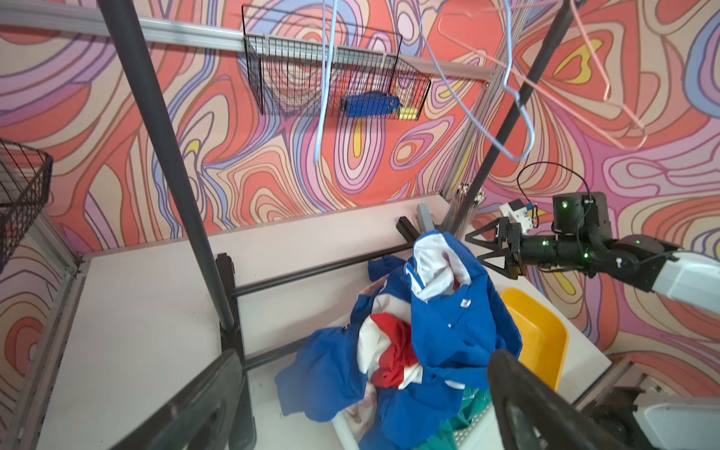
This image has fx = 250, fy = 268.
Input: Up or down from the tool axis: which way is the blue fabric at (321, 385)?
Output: Down
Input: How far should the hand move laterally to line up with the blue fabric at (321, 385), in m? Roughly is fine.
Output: Left by 0.06 m
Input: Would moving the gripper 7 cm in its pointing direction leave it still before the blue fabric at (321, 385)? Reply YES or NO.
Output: YES
